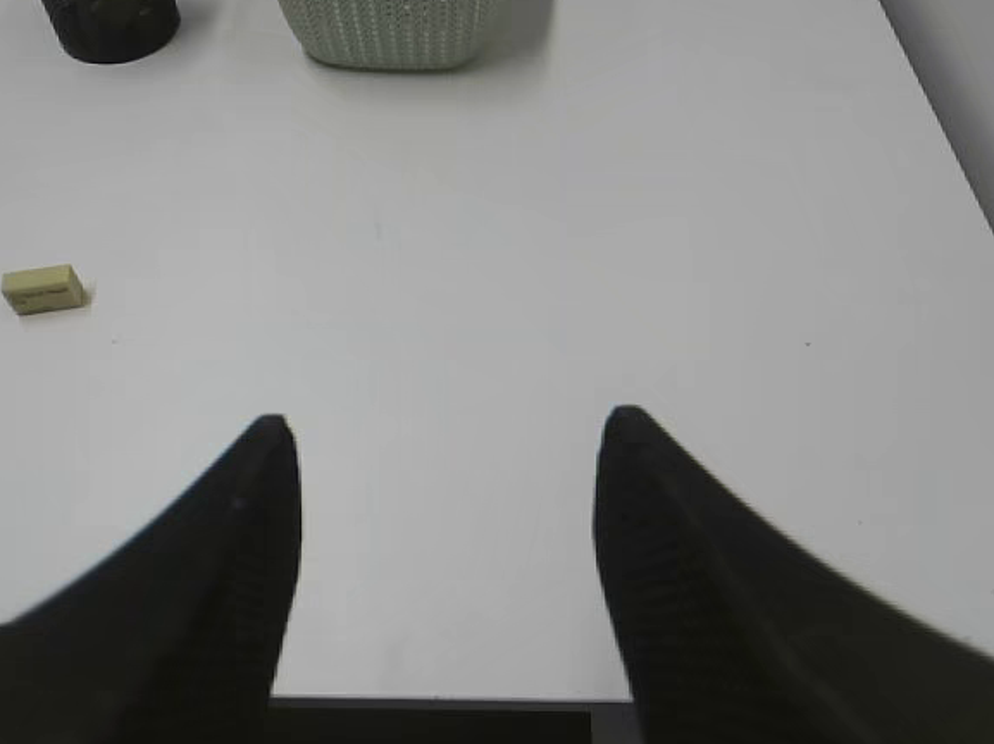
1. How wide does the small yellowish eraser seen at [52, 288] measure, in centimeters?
2.1 centimeters
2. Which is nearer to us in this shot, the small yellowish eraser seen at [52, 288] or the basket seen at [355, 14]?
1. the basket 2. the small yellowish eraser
2
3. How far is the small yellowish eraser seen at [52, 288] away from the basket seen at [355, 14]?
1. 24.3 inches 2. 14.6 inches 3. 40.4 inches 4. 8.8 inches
4
